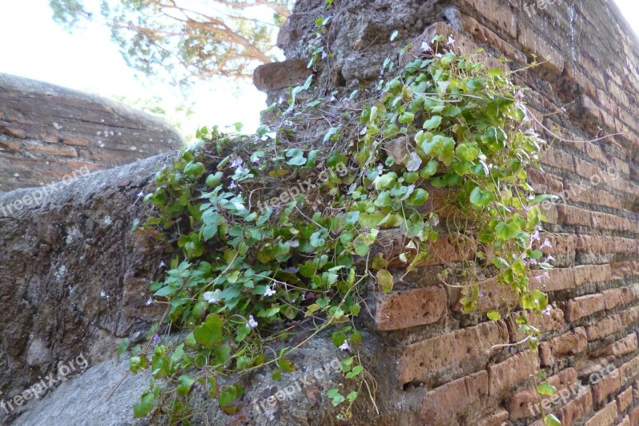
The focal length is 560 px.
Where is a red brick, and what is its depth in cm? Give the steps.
Pixel: (450, 350)
Endpoints: (399, 368), (506, 329)
Span in pixels = √((506 − 399)² + (368 − 329)²) = 114 px
Actual span ≈ 18.0 cm
Depth = focal length × actual span ÷ span in pixels = 560 × 18.0 ÷ 114 = 88.4 cm
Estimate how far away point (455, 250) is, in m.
0.91
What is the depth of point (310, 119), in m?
1.07
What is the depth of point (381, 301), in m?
0.82
